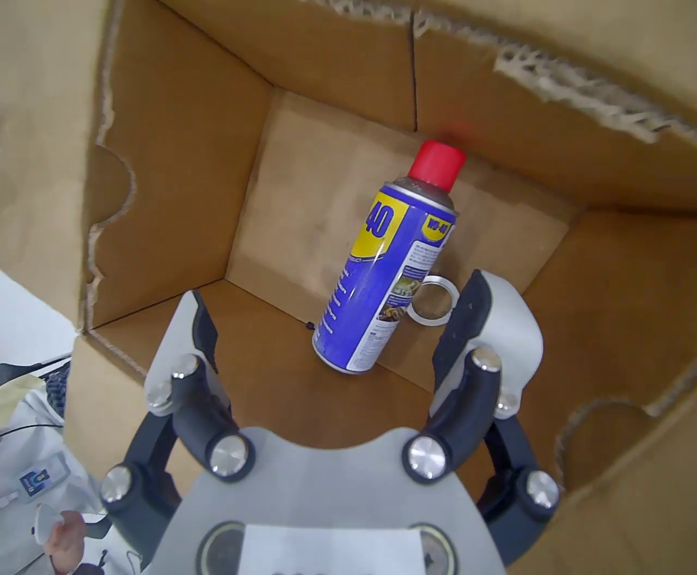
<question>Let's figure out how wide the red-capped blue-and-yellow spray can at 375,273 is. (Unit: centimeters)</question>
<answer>6.1 centimeters</answer>
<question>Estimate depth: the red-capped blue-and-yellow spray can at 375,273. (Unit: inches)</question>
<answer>7.5 inches</answer>
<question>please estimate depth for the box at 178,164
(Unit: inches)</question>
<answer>7.5 inches</answer>
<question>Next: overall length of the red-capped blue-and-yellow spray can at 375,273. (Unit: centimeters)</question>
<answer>19.0 centimeters</answer>
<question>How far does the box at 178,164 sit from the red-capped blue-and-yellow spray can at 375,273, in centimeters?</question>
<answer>16.8 centimeters</answer>
